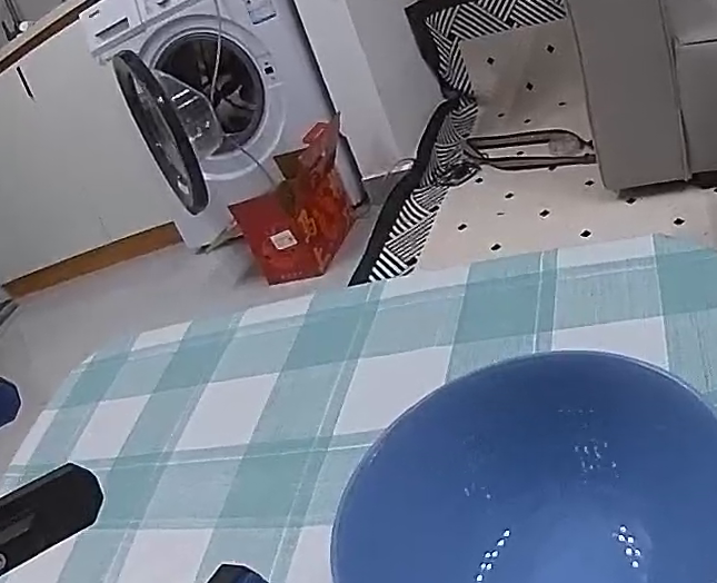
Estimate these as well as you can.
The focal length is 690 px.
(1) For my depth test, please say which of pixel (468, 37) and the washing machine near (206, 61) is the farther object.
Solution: Pixel (468, 37)
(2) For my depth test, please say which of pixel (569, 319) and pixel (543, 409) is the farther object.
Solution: Pixel (569, 319)
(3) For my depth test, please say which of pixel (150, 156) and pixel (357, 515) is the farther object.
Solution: Pixel (150, 156)
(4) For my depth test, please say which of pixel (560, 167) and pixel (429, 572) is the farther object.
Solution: Pixel (560, 167)
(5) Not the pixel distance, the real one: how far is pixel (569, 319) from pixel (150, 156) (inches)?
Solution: 72.8 in
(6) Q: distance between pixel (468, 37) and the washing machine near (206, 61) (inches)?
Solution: 32.4 in
